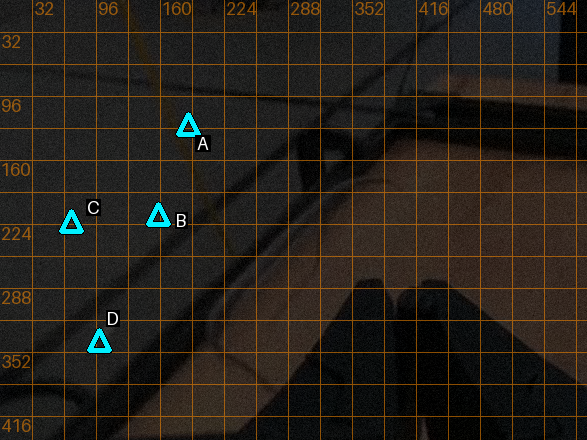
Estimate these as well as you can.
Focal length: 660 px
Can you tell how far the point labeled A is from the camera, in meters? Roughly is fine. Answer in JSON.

{"result_m": 3.0}

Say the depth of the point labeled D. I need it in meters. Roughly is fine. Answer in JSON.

{"result_m": 1.8}

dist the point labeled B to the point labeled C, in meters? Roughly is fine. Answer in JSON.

{"result_m": 0.3}

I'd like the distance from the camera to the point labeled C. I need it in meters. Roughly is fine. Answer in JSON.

{"result_m": 2.4}

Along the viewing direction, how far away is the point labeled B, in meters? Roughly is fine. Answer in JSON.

{"result_m": 2.3}

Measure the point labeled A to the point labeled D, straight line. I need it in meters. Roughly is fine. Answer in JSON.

{"result_m": 1.4}

